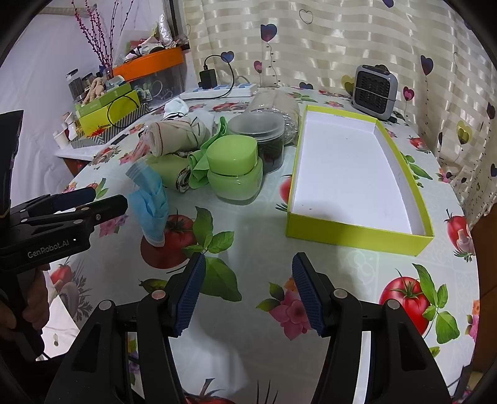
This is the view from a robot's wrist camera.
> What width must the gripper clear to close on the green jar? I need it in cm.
Somewhere near 5.2 cm.
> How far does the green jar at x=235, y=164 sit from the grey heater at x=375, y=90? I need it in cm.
Looks like 43.0 cm.
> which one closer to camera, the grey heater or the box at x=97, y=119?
The grey heater is closest.
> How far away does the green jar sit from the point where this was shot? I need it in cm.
Around 16.6 cm.
